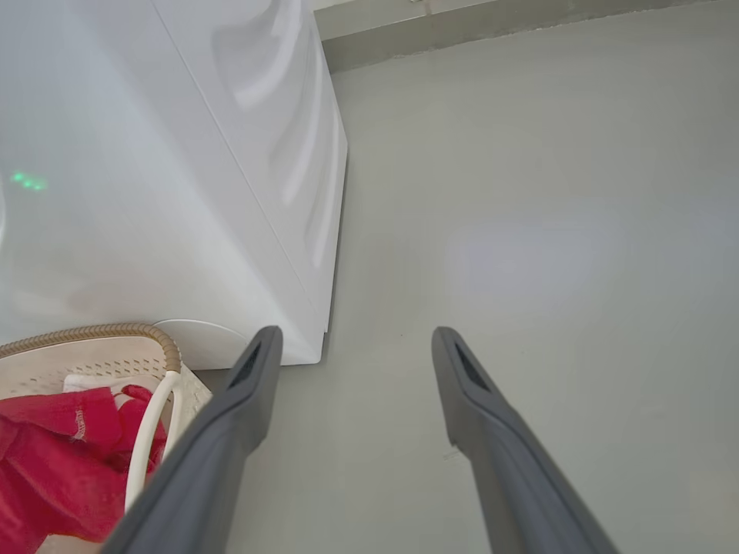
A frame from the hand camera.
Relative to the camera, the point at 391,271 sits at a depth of 19 in.
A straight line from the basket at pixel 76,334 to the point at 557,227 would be 22 in long.
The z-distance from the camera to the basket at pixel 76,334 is 14 in.
